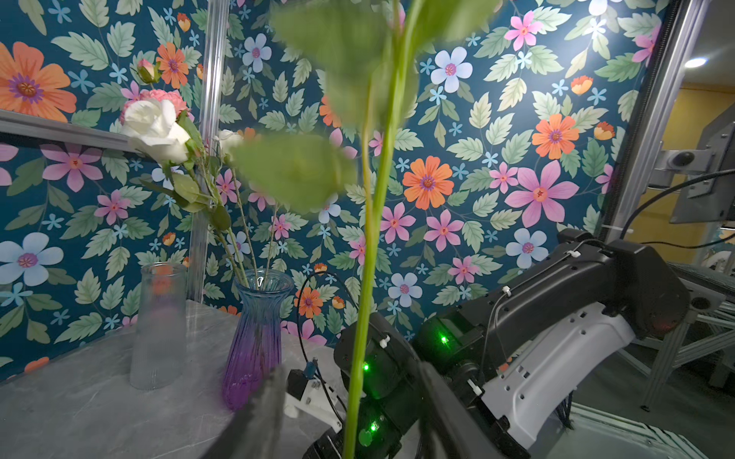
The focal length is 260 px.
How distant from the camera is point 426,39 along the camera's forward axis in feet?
0.347

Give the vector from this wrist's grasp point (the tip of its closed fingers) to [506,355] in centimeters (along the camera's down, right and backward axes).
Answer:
(7.7, 17.2, -19.0)

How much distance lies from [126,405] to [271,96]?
27.07 inches

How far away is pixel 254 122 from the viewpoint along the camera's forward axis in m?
0.716

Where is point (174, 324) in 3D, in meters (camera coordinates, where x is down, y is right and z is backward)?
(0.160, -0.330, -0.475)

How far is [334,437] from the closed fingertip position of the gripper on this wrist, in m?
0.251

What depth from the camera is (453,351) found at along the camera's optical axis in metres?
0.277

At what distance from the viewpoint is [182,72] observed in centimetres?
64.1

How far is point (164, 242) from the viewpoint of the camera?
69.6 cm

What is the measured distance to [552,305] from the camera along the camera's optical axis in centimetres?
28.9

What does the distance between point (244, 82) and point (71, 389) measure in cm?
71.6

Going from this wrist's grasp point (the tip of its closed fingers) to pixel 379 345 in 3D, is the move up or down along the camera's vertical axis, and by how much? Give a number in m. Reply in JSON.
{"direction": "down", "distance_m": 0.065}

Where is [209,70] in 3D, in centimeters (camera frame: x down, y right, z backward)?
(-41.3, -38.8, -69.7)

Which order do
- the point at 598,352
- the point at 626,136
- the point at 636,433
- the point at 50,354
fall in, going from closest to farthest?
1. the point at 598,352
2. the point at 50,354
3. the point at 626,136
4. the point at 636,433

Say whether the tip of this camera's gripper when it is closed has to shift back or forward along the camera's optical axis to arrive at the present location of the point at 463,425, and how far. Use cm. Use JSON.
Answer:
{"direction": "back", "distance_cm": 2.4}

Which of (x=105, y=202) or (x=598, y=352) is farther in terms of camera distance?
(x=105, y=202)

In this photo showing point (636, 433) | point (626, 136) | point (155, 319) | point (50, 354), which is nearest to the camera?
point (155, 319)

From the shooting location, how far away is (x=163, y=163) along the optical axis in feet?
0.837

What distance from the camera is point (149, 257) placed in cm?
66.2

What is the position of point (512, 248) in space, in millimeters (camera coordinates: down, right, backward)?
(36, 381, -611)

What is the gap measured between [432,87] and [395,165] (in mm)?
185

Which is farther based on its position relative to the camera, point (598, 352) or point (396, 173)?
point (396, 173)

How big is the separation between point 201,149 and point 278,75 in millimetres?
506

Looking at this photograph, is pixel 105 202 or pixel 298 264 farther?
pixel 298 264

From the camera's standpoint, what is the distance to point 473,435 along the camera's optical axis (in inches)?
2.65

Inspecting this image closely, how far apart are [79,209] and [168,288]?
24.9 cm

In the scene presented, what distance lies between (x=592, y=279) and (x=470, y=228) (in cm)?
34.6
